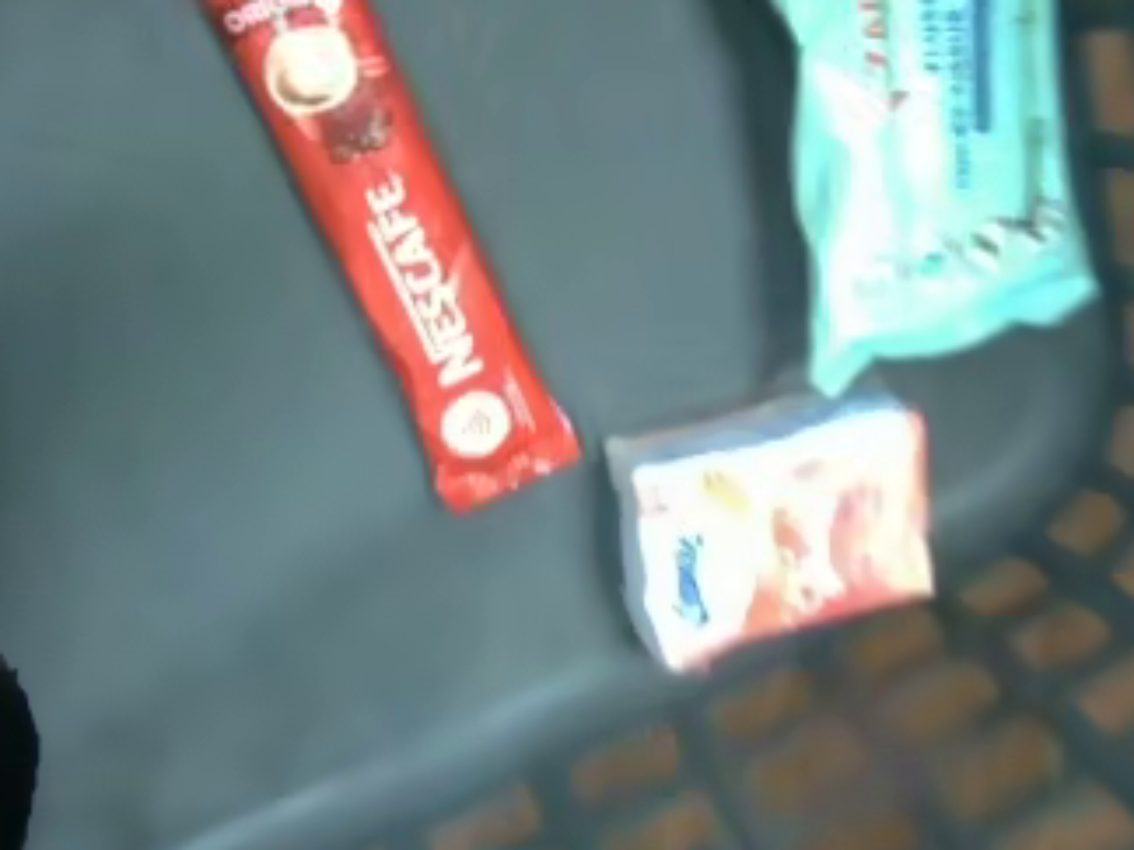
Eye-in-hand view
**Would the small white box seen at (778,529) be cut away before the middle if you cropped the photo bit by bit from its left side?**
no

**After turning the image 90 degrees clockwise, is the red Nescafe stick seen at (348,141) below or above the teal packet seen at (925,68)?**
above

**Suppose the teal packet seen at (925,68) and a cup placed at the exact middle of the image trade positions. Which way does the teal packet seen at (925,68) travel, right or left?**
left

**Which side of the small white box seen at (778,529) would you tap to send it toward the middle of the picture, right or left?**
right

**To set a cup down as far from the red Nescafe stick seen at (348,141) as possible, which side of the image should it go on, right or left?**
right

